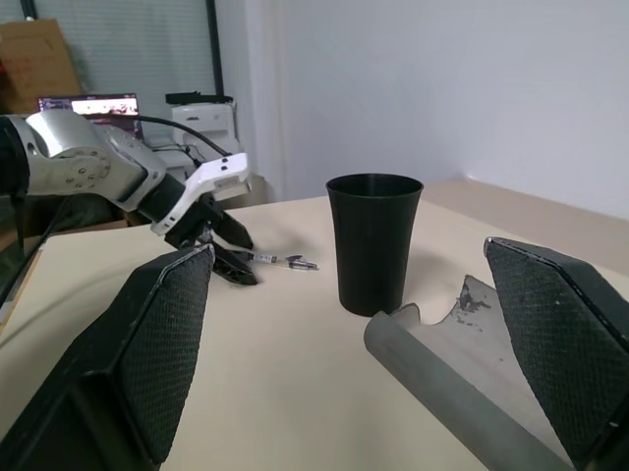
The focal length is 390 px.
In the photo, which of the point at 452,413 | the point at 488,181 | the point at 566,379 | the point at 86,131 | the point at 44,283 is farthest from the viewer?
the point at 488,181

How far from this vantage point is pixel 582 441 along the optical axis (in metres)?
0.066

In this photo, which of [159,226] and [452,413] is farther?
[159,226]

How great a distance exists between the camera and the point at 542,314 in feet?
0.250

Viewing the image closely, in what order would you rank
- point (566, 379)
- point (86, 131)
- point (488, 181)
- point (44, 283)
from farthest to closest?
point (488, 181)
point (44, 283)
point (86, 131)
point (566, 379)

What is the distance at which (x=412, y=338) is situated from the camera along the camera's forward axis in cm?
27.5

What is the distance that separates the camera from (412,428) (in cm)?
23.5

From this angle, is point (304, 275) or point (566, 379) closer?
point (566, 379)

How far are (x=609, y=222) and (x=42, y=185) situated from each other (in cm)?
68.1

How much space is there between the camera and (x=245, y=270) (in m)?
0.405

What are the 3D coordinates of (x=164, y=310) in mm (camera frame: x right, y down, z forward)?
(-26, 14, 70)

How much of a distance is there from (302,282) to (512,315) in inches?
12.94

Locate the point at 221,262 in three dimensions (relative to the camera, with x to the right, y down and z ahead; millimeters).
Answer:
(-88, 28, 391)

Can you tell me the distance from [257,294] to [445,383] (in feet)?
0.660

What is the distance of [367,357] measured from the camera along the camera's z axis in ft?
0.980

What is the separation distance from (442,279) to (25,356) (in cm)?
38.5

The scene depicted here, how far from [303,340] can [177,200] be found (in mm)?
186

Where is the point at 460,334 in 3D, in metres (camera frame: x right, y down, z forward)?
(0.123, 0.081, 0.314)

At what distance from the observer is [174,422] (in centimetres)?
7.3

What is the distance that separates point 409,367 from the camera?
0.880ft

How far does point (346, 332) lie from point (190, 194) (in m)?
0.198

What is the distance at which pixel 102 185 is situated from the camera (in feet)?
1.137

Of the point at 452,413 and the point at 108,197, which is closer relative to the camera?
the point at 452,413
